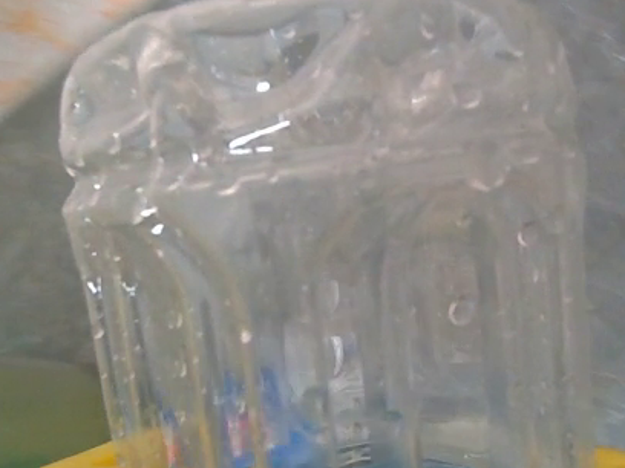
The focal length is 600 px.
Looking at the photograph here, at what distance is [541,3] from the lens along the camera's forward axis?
29.9cm

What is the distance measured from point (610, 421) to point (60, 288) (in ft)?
1.214

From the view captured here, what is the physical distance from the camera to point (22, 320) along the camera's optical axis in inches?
18.08

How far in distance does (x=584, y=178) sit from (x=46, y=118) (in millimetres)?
423

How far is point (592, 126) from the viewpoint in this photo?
0.269 meters

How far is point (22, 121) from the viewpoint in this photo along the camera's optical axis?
20.81 inches

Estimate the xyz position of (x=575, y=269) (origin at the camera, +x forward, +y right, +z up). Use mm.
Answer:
(254, 117, -16)

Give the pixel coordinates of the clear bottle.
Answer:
[337, 311]

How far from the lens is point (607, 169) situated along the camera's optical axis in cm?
26.0

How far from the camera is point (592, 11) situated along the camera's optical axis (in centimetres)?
28.3

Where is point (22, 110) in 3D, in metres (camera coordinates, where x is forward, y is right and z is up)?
(0.533, -0.240, 0.103)

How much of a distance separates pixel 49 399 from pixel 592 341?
27.3 cm

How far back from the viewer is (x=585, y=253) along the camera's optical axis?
257 millimetres

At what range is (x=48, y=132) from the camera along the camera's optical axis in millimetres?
504

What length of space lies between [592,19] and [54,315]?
15.39 inches
